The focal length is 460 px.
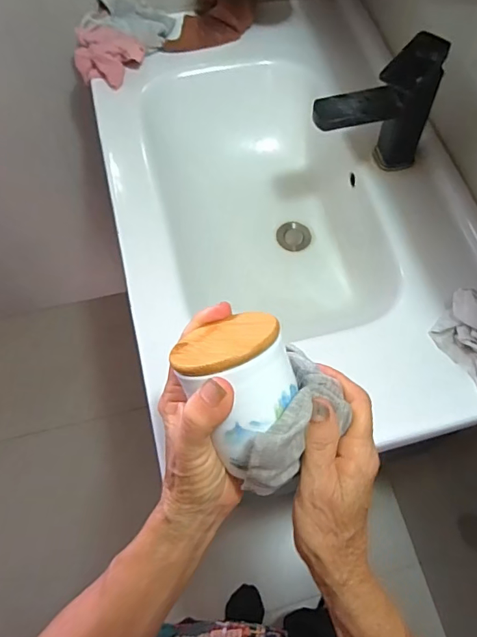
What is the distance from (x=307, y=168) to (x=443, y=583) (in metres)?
1.051

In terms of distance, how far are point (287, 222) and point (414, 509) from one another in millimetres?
866

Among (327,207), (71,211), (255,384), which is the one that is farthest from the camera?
(71,211)

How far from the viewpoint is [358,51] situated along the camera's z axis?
0.794m

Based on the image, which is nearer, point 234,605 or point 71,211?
point 234,605

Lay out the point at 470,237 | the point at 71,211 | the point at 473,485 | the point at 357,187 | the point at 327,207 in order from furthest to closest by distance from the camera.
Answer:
the point at 71,211, the point at 473,485, the point at 327,207, the point at 357,187, the point at 470,237

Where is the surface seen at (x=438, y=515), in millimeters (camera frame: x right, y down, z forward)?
(524, 513, 1138)

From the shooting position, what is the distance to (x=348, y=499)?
10.55 inches

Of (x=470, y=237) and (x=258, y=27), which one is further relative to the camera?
(x=258, y=27)

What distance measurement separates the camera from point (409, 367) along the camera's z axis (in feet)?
1.768

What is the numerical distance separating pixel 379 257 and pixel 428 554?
35.56 inches

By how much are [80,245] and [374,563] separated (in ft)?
3.723

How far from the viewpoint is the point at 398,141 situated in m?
0.638

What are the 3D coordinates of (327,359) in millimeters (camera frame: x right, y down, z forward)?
(111, 51, 558)

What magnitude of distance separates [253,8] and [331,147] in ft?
0.845

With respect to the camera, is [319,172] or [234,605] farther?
[234,605]

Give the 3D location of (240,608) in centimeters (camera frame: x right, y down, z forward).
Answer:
(0.7, 69.7, 107.5)

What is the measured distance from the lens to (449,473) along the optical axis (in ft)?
3.708

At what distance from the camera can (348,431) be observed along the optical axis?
0.939 ft

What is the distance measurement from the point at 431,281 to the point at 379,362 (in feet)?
0.439

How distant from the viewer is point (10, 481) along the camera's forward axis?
127.2 centimetres

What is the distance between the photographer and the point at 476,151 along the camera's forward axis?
61.3 cm

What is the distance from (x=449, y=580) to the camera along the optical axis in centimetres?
108.6
